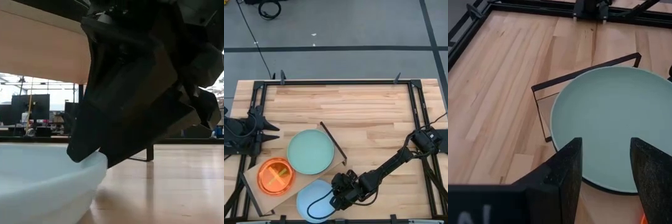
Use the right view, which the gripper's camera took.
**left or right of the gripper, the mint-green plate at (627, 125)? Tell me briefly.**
Right.

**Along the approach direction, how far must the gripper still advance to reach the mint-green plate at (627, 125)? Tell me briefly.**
Approx. 163 mm.

